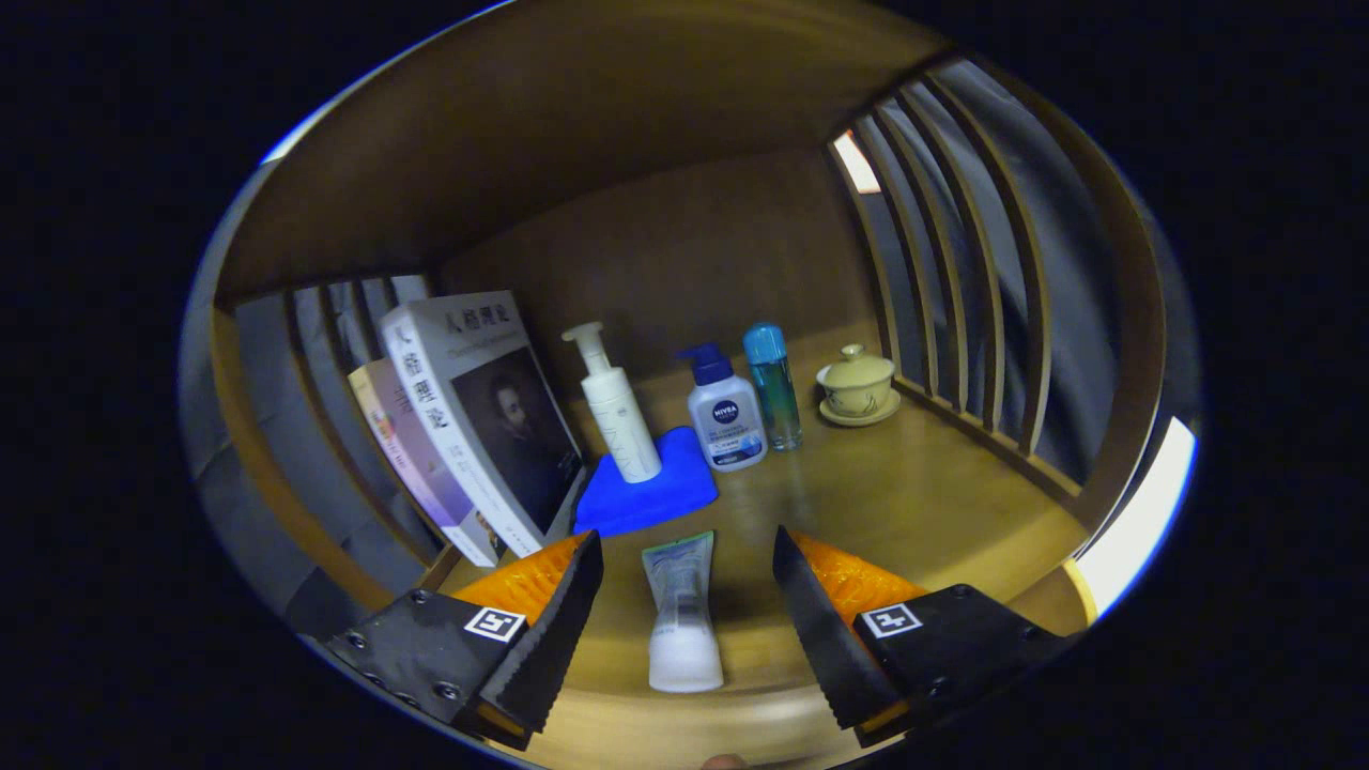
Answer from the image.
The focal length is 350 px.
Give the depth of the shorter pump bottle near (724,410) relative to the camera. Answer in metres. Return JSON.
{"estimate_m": 0.30}
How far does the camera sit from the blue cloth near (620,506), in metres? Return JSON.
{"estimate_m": 0.28}
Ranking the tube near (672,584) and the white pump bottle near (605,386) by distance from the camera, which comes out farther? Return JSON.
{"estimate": "white pump bottle"}
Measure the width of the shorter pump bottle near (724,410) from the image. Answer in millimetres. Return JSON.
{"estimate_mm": 62}
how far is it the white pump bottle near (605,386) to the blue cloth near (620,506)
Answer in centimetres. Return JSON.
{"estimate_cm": 12}
